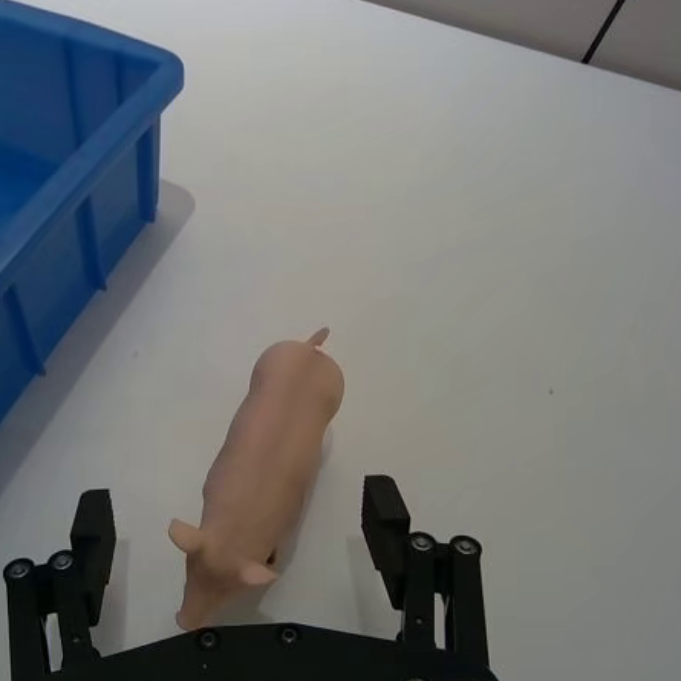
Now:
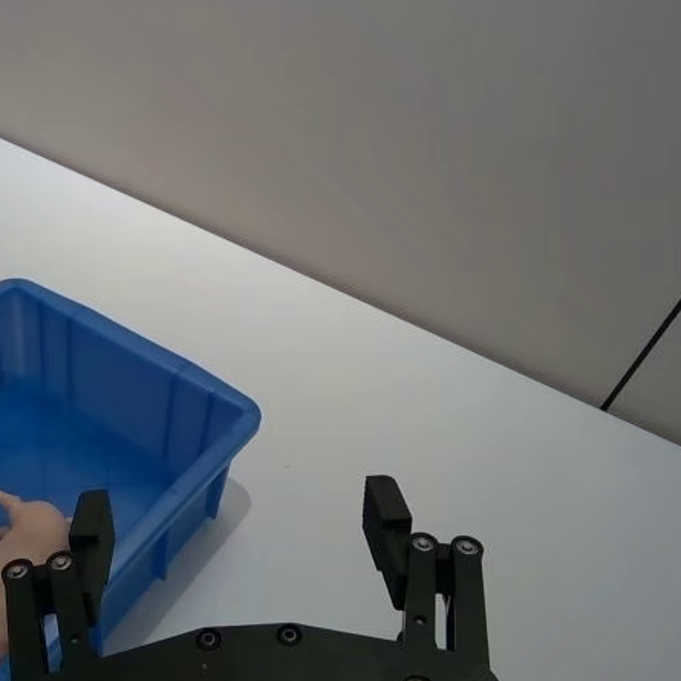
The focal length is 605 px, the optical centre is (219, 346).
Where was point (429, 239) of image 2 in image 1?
out of view
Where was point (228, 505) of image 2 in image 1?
[168, 210]
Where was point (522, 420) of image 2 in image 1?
[494, 83]
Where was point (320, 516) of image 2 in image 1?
[277, 205]
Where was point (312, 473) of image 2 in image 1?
[263, 164]
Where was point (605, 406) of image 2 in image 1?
[586, 58]
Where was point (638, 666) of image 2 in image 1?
[633, 295]
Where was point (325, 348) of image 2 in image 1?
[259, 36]
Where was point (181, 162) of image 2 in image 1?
out of view
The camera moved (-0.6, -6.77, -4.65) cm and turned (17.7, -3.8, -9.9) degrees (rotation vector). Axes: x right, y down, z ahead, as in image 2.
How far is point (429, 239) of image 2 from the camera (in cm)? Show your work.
In image 1: out of view, so can't triangulate
Depth ≈ 49.8 cm
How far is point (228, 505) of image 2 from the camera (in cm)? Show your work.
In image 1: (168, 210)
Lens distortion: small
Corrected for the turn = (168, 210) rotated by (-17.7, 3.8, 9.9) degrees = (217, 395)
Disparity in y = 395 - 505 = -110 px
Pixels from centre = 395 - 346 = 49 px
Depth = (focal length * move down - pixels from centre * move ahead) / disparity = (605 * (-6.77) - 49 * (-4.65)) / (-110) = (-4095.85 - (-227.85)) / (-110) = -3868 / (-110) = 35.2 cm
